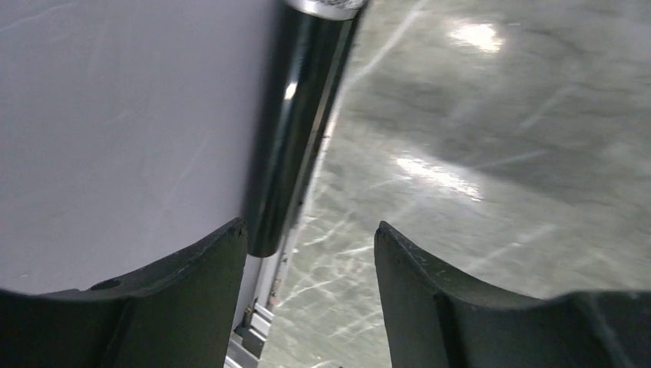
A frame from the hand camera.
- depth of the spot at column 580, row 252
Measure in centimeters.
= 16.7
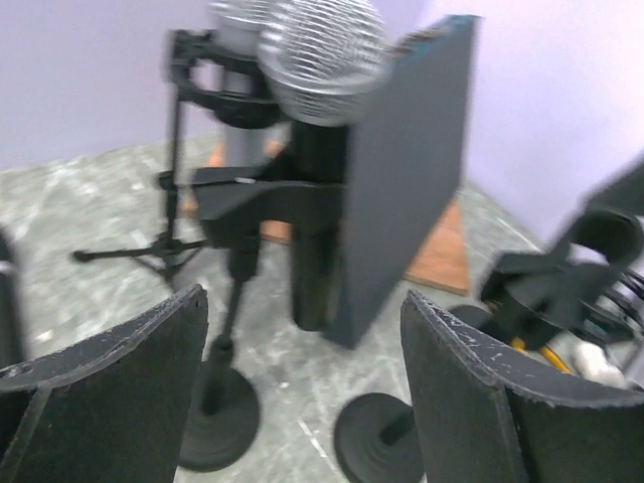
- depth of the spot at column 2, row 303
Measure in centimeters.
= 42.9
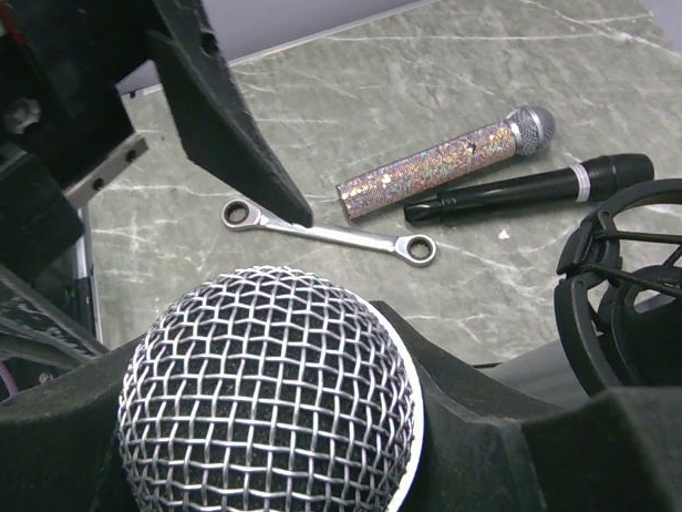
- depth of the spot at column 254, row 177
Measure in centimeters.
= 19.7
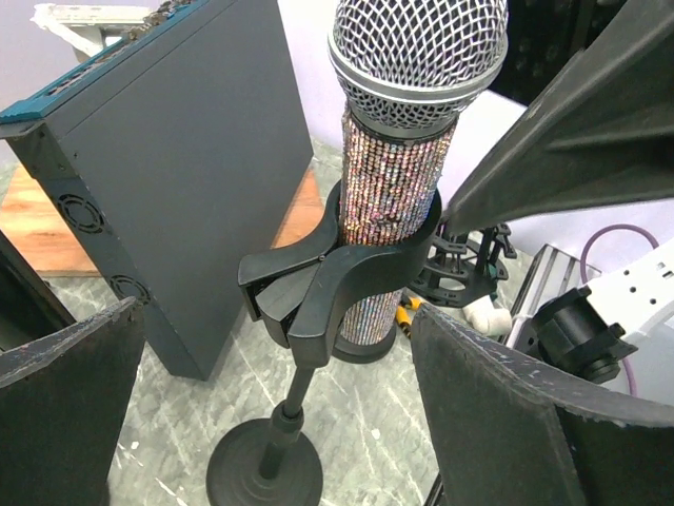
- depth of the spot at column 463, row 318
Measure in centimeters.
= 63.1
